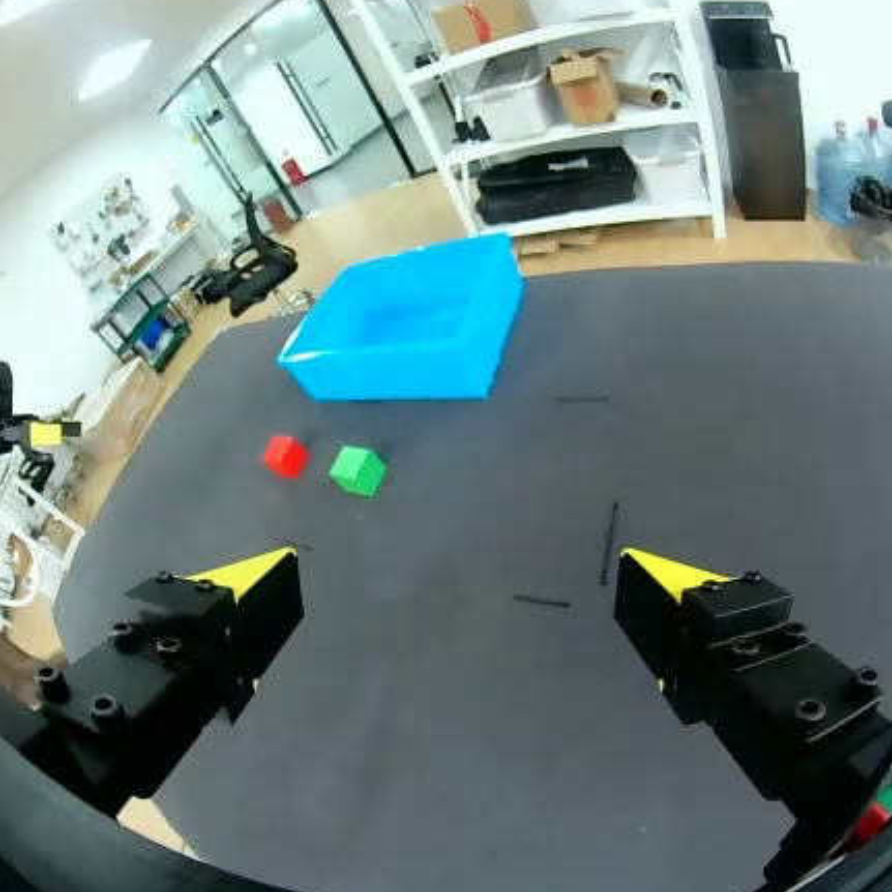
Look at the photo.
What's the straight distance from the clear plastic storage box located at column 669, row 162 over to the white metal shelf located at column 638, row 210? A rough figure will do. A string stretched from the clear plastic storage box located at column 669, row 162 to the white metal shelf located at column 638, row 210 would measure 25 centimeters.
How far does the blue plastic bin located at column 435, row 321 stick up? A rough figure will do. In this pose, the height of the blue plastic bin located at column 435, row 321 is 7 centimeters.
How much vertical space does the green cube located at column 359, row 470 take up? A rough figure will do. The green cube located at column 359, row 470 rises 3 centimeters from the table.
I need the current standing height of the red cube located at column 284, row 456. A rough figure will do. As it sits, the red cube located at column 284, row 456 is 3 centimeters tall.
